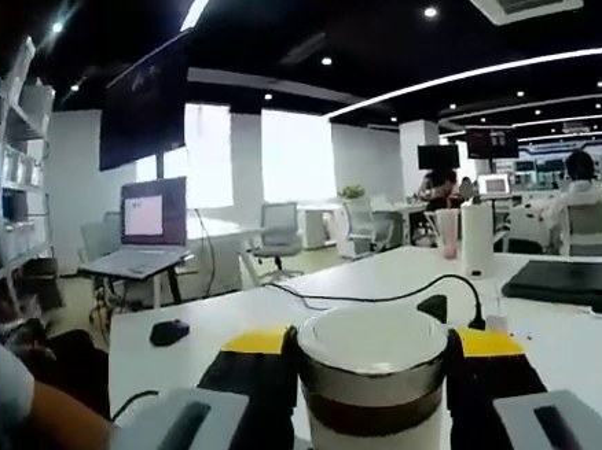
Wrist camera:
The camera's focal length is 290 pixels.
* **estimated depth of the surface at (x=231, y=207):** 4.791 metres.
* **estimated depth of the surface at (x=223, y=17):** 2.526 metres.
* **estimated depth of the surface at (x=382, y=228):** 3.580 metres.
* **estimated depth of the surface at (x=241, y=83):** 4.059 metres.
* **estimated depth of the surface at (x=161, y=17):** 2.240 metres.
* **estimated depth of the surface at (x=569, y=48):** 1.950 metres.
